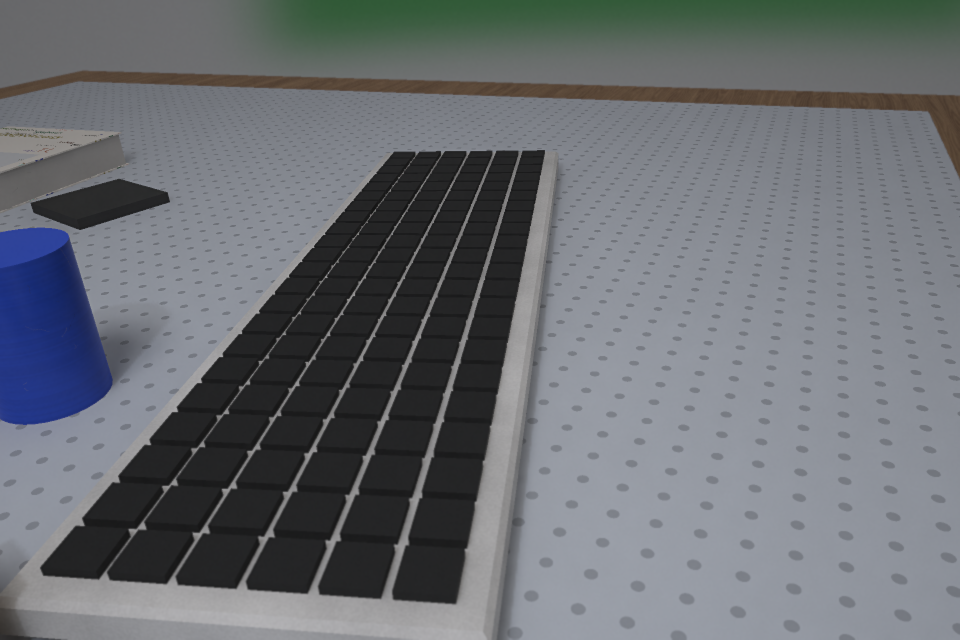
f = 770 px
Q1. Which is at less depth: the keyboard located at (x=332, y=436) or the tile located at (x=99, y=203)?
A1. keyboard

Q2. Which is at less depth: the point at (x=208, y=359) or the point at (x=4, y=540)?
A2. point at (x=4, y=540)

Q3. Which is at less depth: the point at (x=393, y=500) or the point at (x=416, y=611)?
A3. point at (x=416, y=611)

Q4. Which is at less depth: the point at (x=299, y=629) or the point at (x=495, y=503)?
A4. point at (x=299, y=629)

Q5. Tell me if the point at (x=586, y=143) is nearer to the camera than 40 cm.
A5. no

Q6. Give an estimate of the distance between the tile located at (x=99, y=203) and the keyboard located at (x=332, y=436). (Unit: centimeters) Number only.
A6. 36

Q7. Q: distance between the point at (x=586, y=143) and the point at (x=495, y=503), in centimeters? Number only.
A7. 46

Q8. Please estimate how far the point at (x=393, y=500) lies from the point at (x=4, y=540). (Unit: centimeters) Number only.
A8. 12

